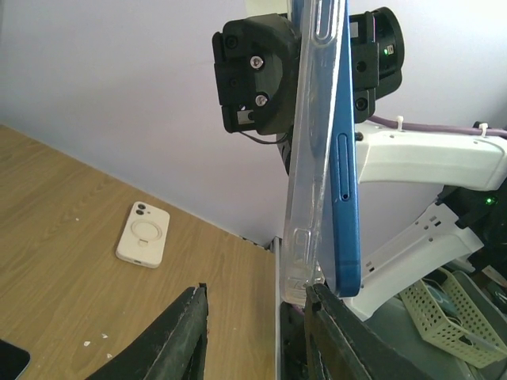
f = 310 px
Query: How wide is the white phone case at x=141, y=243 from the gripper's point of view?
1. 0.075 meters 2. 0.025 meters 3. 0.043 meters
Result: 1
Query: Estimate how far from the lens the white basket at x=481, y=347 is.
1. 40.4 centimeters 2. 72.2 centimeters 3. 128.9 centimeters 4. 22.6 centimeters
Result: 2
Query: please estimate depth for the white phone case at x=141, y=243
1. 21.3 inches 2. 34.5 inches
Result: 1
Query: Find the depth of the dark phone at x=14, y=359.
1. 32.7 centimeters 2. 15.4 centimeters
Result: 1
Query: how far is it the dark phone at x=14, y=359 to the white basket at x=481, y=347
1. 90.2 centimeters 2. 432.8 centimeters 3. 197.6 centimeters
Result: 1
